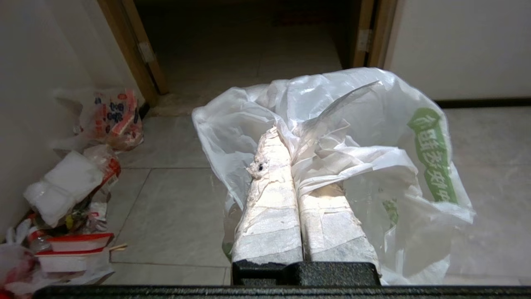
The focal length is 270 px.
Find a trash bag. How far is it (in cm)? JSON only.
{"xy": [104, 109], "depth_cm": 112.9}
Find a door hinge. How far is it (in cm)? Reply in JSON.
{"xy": [364, 33], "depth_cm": 122.9}
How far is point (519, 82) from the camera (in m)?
1.151
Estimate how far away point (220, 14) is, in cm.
254.7
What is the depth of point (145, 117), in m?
1.423
